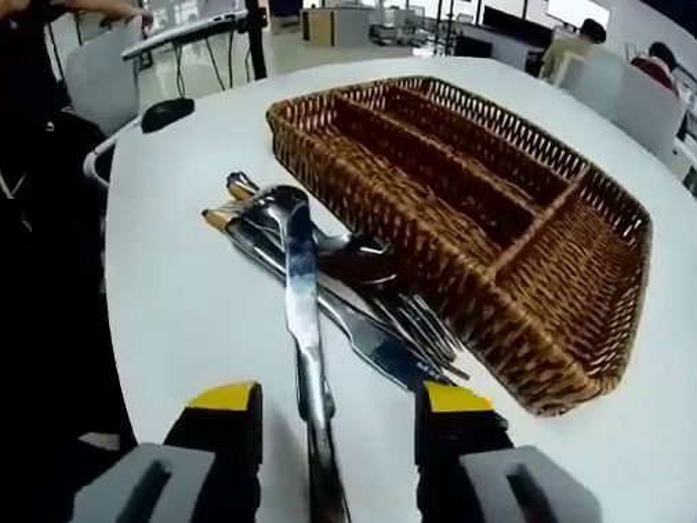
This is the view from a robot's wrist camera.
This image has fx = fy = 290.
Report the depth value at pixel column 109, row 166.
542 mm
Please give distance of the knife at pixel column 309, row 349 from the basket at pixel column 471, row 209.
166 mm
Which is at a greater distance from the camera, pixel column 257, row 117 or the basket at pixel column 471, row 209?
pixel column 257, row 117
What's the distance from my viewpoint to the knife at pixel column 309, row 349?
163 mm
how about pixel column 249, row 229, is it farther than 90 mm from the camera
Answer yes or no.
yes
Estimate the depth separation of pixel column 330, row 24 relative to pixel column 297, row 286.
3381 mm
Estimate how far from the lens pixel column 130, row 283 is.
186 mm
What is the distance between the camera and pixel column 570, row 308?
173 mm
